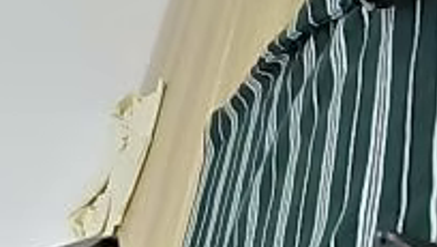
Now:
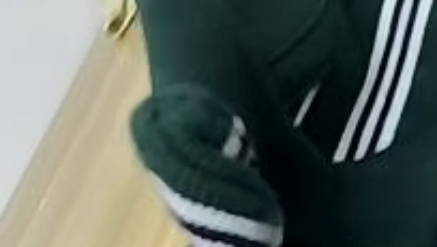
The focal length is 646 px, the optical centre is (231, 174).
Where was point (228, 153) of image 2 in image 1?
moved
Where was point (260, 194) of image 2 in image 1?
moved
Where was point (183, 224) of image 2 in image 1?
moved
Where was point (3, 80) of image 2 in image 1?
out of view
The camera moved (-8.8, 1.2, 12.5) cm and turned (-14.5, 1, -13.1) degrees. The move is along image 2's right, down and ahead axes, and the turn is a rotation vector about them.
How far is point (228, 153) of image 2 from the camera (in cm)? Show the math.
Same point in image 1: it moved, so can't triangulate
Estimated depth ~ 7.2 cm
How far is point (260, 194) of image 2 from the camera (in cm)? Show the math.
Same point in image 1: it moved, so can't triangulate
Estimated depth ~ 7.0 cm
